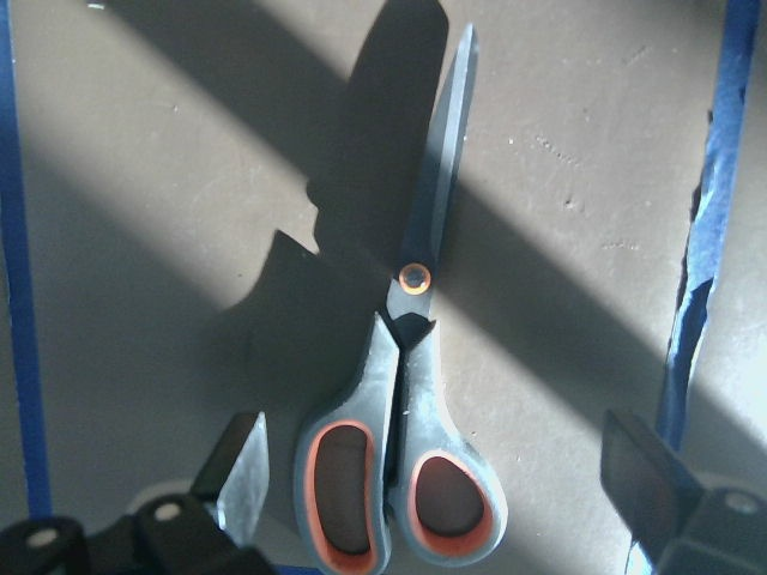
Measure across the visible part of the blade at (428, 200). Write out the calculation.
Physical span ≈ 9.4 cm
Endpoints: (405, 314), (464, 29)
Span in the image = √((464 - 405)² + (314 - 29)²) = 291 px
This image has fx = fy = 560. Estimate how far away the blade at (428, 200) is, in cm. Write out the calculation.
Distance from the camera = focal length · physical span / span in the image = 560 · 9.4 / 291 = 18.1 cm
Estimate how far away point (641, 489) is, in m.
0.116
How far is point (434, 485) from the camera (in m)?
0.200
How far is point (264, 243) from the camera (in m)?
0.196
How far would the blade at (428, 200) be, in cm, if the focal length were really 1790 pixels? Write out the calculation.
Distance from the camera = focal length · physical span / span in the image = 1790 · 9.4 / 291 = 57.8 cm
